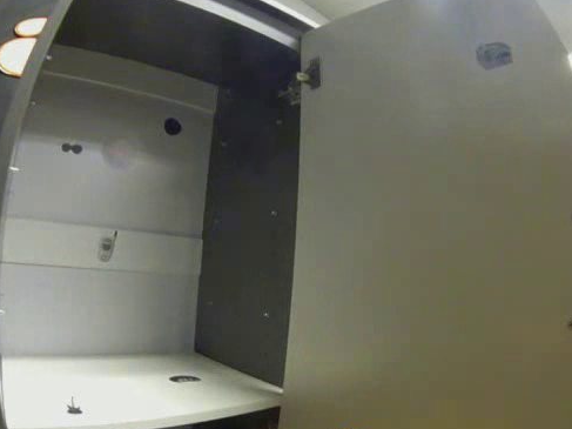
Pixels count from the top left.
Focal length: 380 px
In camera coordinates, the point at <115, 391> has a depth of 370 mm.
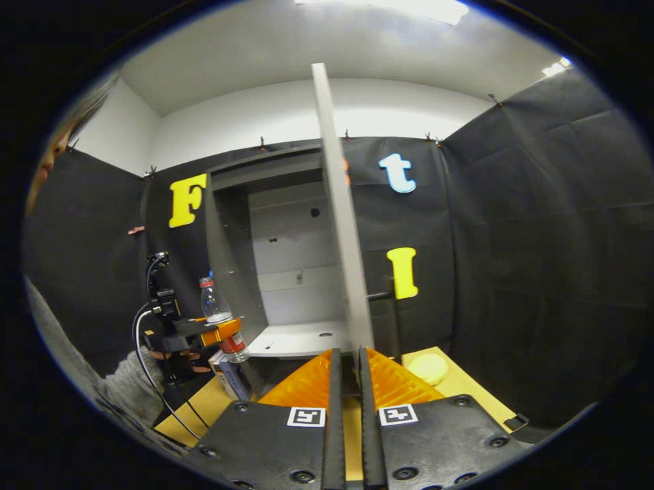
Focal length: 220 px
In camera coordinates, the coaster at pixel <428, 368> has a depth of 585 mm.
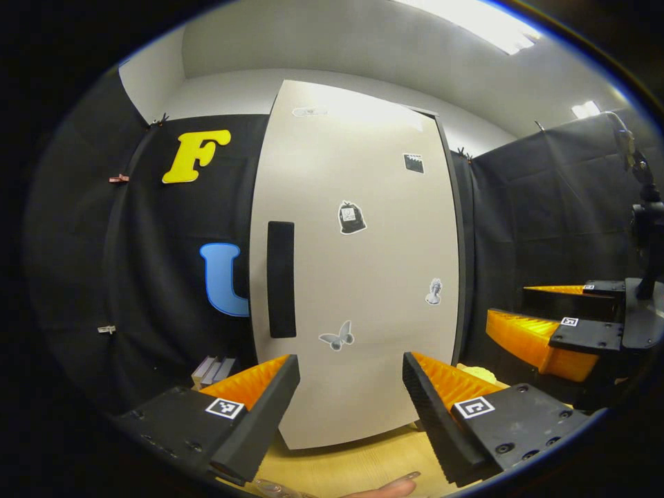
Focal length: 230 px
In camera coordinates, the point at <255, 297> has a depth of 308 mm.
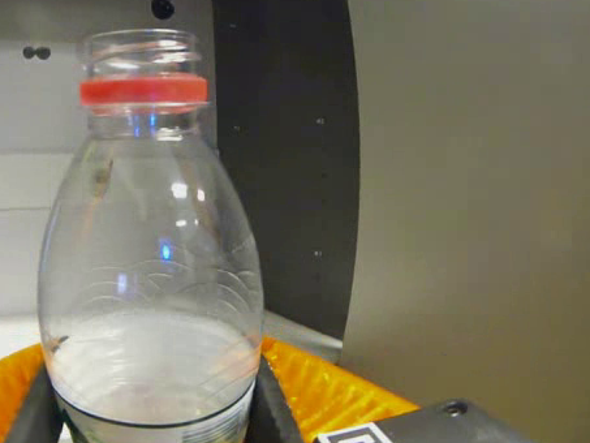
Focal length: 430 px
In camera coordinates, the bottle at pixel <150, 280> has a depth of 92 mm.
